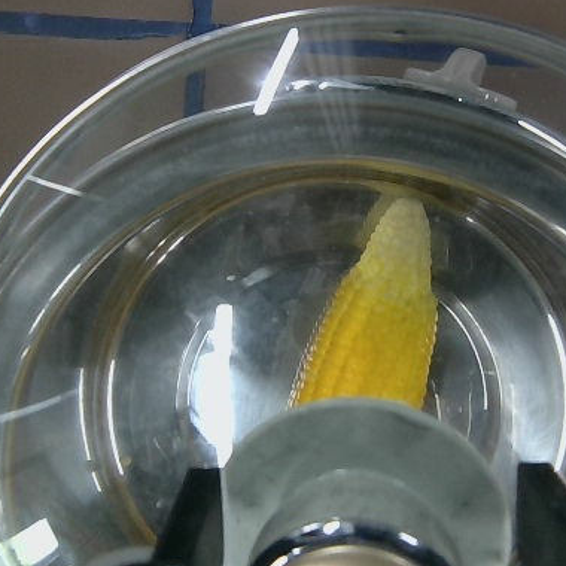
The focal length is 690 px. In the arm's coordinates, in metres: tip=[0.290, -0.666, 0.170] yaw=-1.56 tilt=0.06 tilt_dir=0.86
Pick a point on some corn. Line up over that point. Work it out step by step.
Corn: pixel (373, 322)
Spot straight below the gripper: (368, 499)
Error right in the image ≈ 0.004 m
Error up in the image ≈ 0.028 m
Image right, in the arm's axes = (cos(yaw), sin(yaw)) = (cos(-1.56), sin(-1.56)) = (0.011, -1.000)
Image up, in the arm's axes = (-sin(yaw), cos(yaw)) = (1.000, 0.011)
Move = error right × image right + error up × image up = 0.004 × (0.011, -1.000) + 0.028 × (1.000, 0.011) = (0.028, -0.004) m
Goal = tip + move = (0.290, -0.666) + (0.028, -0.004) = (0.318, -0.670) m
Length of the move = √(0.028² + (-0.004)²) = 0.028 m
Lined up before the move (within 0.02 m)? 0.028 ≥ 0.02, so no
